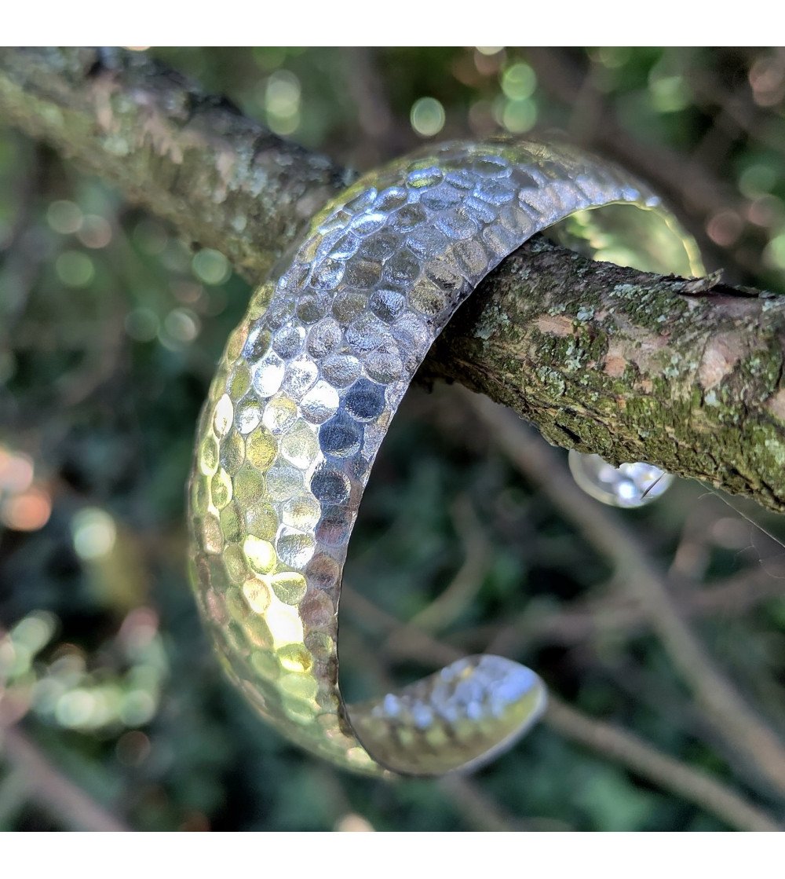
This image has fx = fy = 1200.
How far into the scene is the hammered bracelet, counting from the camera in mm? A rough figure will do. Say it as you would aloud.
One hundred eight millimetres.
